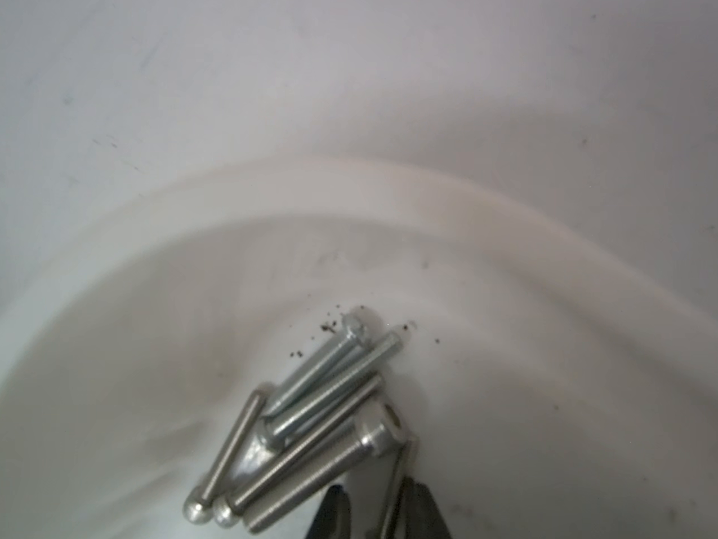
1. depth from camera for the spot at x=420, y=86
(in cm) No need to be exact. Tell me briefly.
Maybe 10cm.
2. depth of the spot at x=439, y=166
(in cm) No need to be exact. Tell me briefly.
That's 10cm.
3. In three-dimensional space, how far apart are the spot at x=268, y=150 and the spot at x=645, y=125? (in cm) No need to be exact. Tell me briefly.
Approximately 10cm.
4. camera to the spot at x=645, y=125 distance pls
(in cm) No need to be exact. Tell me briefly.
Its depth is about 9cm.
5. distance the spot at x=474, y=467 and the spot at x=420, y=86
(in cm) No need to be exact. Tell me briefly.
It comes to 9cm.
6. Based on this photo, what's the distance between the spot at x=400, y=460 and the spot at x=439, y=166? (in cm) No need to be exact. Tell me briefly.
Roughly 7cm.
